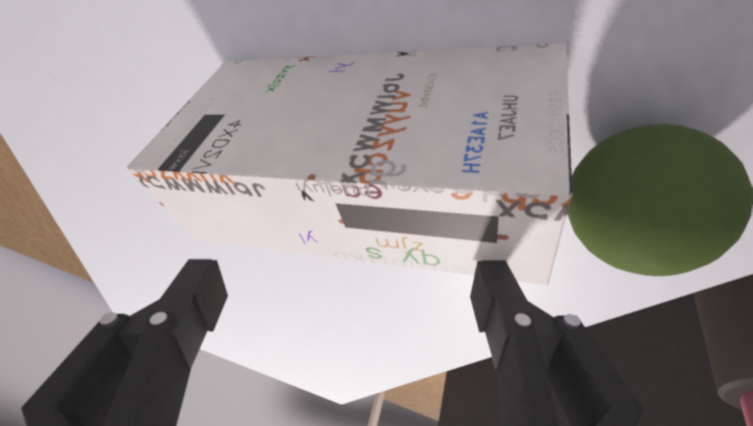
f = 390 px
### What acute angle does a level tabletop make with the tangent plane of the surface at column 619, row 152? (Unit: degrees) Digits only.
90

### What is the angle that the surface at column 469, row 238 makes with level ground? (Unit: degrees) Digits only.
0

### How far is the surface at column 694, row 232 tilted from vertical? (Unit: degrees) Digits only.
60

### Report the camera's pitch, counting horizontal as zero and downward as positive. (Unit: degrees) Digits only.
36

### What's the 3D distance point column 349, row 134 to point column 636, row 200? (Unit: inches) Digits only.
4.4

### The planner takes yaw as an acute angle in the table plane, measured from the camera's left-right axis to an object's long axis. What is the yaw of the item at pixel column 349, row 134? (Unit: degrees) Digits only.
12

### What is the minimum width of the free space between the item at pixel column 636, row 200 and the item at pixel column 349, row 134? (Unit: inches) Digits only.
0.4

